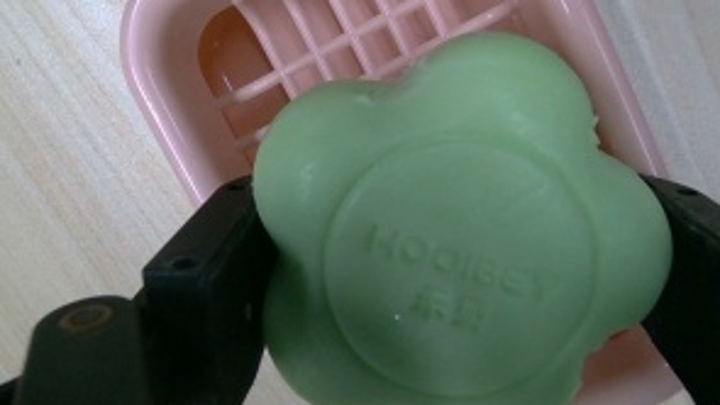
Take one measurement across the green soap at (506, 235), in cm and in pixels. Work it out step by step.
Real span ≈ 5.8 cm
Endpoints: (266, 319), (644, 187)
Apparent span = √((644 − 266)² + (319 − 187)²) = 400 px
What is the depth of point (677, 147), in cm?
12.9
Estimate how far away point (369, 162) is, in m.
0.07
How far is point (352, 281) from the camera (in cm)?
7.1
